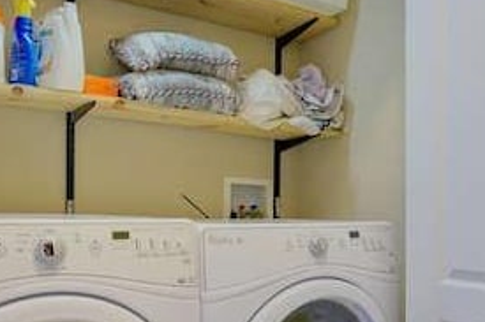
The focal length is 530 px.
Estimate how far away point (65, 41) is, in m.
1.535
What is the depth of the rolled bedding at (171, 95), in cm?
172.7
